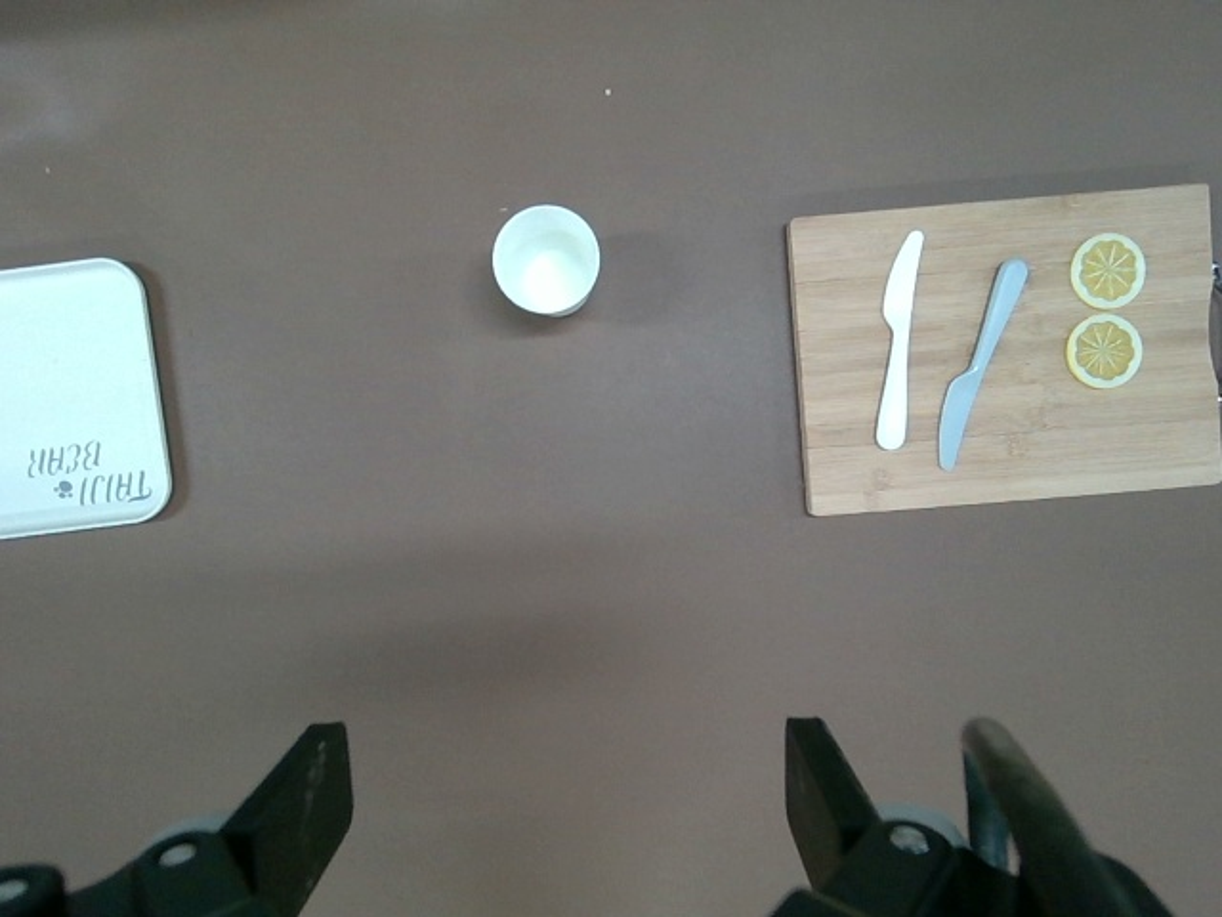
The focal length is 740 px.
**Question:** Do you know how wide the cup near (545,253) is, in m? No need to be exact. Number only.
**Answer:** 0.08

